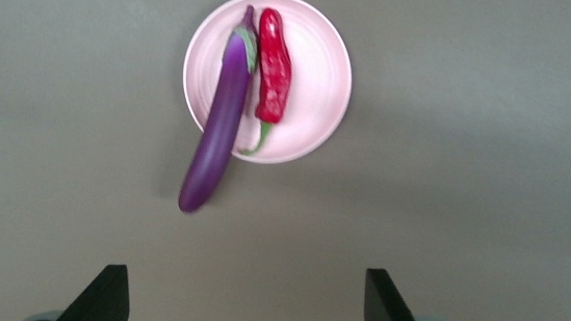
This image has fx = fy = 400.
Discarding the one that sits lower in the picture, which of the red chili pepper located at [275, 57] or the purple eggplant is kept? the red chili pepper
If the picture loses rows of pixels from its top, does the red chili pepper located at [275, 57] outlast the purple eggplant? no
